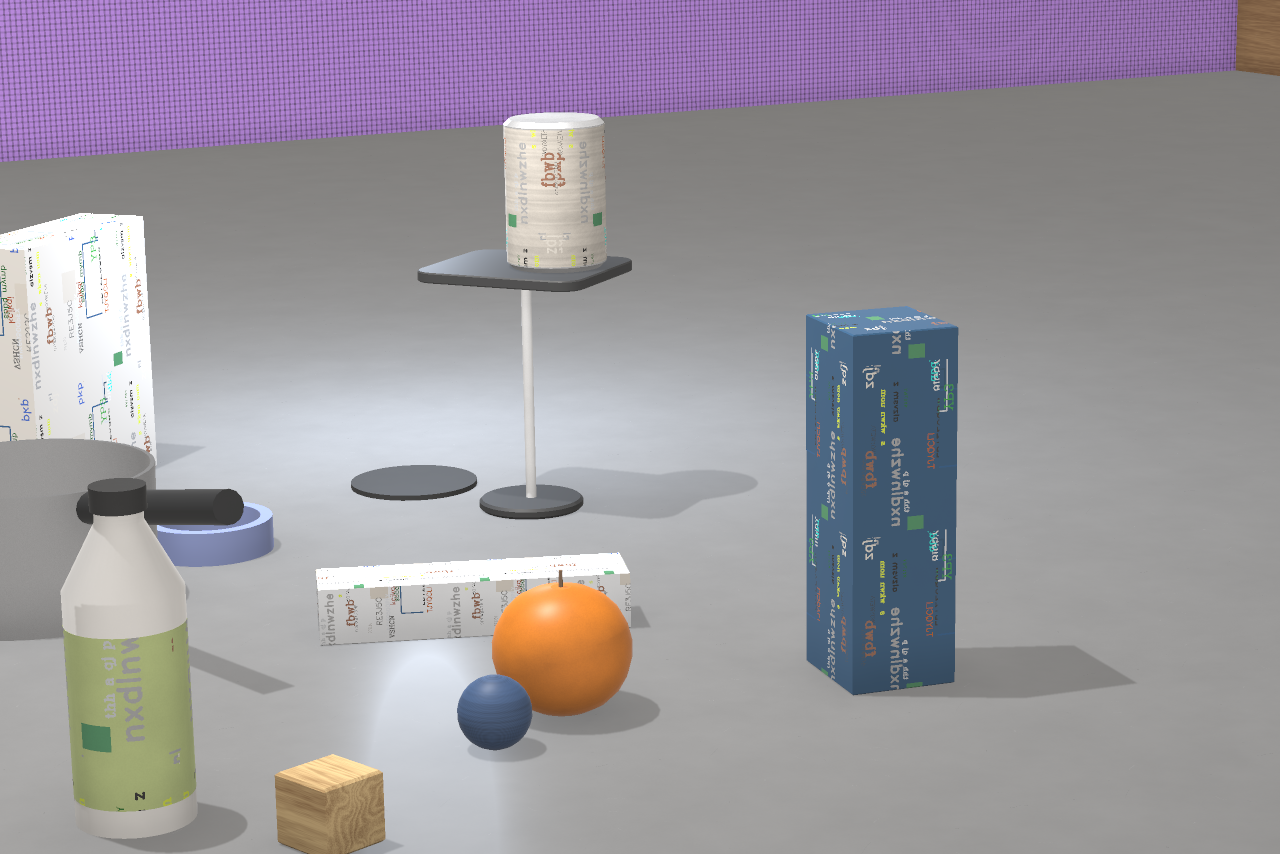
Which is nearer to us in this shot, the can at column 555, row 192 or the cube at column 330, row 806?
Between the can at column 555, row 192 and the cube at column 330, row 806, the lens is nearest to the cube.

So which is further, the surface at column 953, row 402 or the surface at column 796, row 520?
Seen from the camera, of the surface at column 953, row 402 and the surface at column 796, row 520 the further one is the surface at column 796, row 520.

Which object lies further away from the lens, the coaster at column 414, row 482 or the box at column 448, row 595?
In this photo, of the coaster at column 414, row 482 and the box at column 448, row 595, the more distant one is the coaster.

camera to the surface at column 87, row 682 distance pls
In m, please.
Looking through the camera, the surface at column 87, row 682 is about 1.43 m away.

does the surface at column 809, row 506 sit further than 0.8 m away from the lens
Yes.

